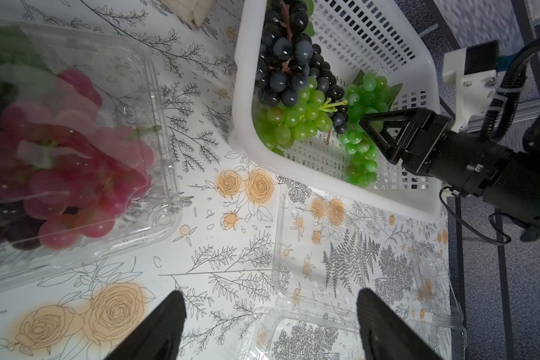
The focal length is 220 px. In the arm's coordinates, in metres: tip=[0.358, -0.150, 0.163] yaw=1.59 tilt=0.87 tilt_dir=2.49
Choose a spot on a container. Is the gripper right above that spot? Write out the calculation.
Container: at (50, 153)
Where the gripper would land: (180, 253)
Gap right in the image ≈ -0.087 m
Gap up in the image ≈ 0.064 m
Image right, in the arm's axes = (cos(yaw), sin(yaw)) = (cos(1.59), sin(1.59)) = (-0.019, 1.000)
Image up, in the arm's axes = (-sin(yaw), cos(yaw)) = (-1.000, -0.019)
Move = gap right × image right + gap up × image up = -0.087 × (-0.019, 1.000) + 0.064 × (-1.000, -0.019) = (-0.062, -0.088) m
Target = tip + move = (0.358, -0.150) + (-0.062, -0.088) = (0.296, -0.238) m
Distance to move = √((-0.062)² + (-0.088)²) = 0.108 m
Lined up (within 0.02 m)? 0.108 ≥ 0.02, so no
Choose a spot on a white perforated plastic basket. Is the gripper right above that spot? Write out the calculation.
White perforated plastic basket: at (367, 37)
Where the gripper would land: (180, 253)
Gap right in the image ≈ 0.228 m
Gap up in the image ≈ 0.280 m
Image right, in the arm's axes = (cos(yaw), sin(yaw)) = (cos(1.59), sin(1.59)) = (-0.019, 1.000)
Image up, in the arm's axes = (-sin(yaw), cos(yaw)) = (-1.000, -0.019)
Move = gap right × image right + gap up × image up = 0.228 × (-0.019, 1.000) + 0.280 × (-1.000, -0.019) = (-0.284, 0.223) m
Target = tip + move = (0.358, -0.150) + (-0.284, 0.223) = (0.074, 0.073) m
Distance to move = √((-0.284)² + 0.223²) = 0.361 m
Lined up (within 0.02 m)? 0.361 ≥ 0.02, so no
